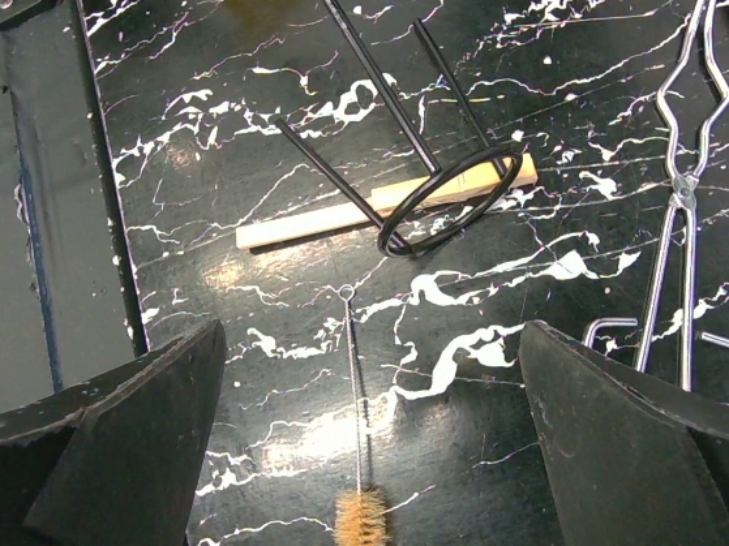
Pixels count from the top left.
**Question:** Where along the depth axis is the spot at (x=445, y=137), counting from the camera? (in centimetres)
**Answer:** 29.8 centimetres

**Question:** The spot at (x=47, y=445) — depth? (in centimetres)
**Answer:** 7.1 centimetres

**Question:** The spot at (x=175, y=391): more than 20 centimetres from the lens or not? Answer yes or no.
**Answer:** no

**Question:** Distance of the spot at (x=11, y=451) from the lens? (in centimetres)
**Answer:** 6.4 centimetres

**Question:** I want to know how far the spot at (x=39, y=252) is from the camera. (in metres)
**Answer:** 0.357 metres

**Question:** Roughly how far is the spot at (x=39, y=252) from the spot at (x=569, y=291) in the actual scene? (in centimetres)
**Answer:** 34.7 centimetres

